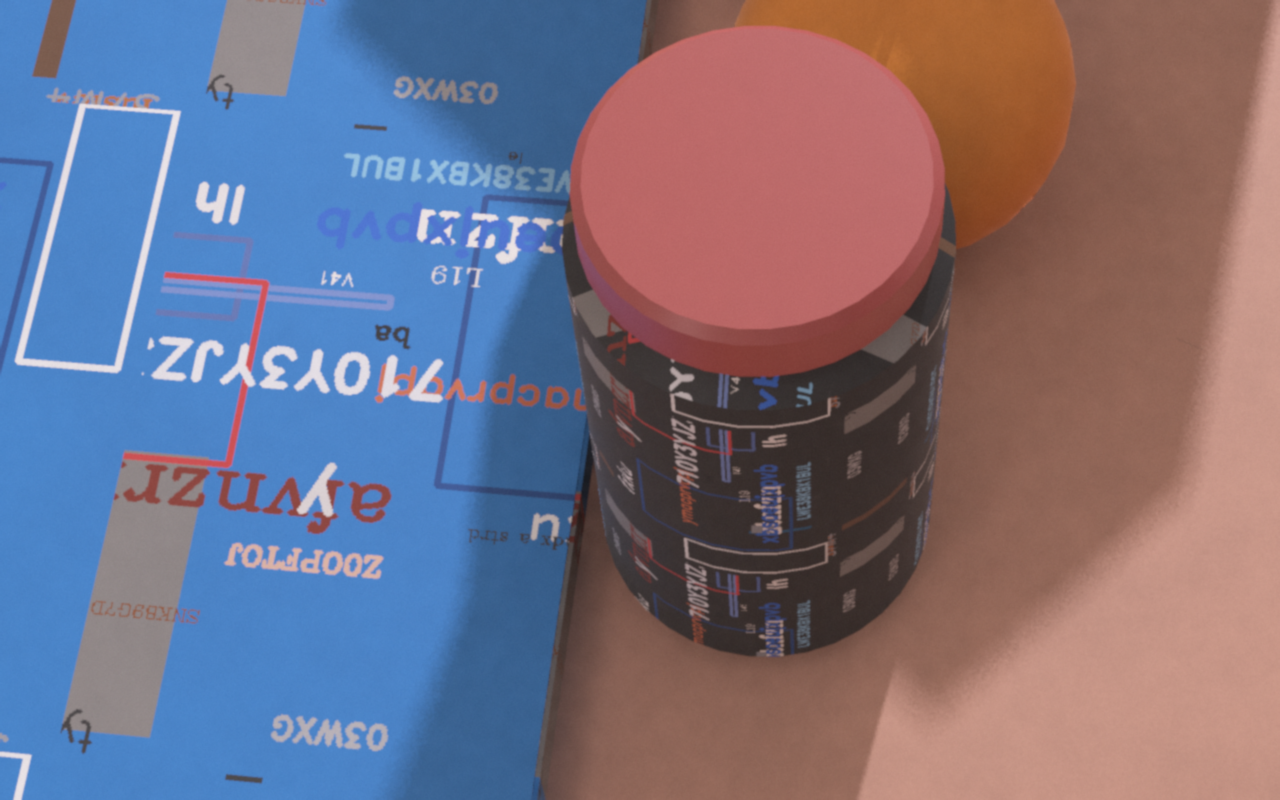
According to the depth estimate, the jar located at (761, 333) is 45.1 cm from the camera.
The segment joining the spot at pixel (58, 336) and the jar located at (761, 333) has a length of 20.9 cm.
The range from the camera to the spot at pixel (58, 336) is 60.0 cm.
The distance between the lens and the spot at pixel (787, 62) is 47.5 cm.
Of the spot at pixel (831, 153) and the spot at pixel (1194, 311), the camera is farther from the spot at pixel (1194, 311).
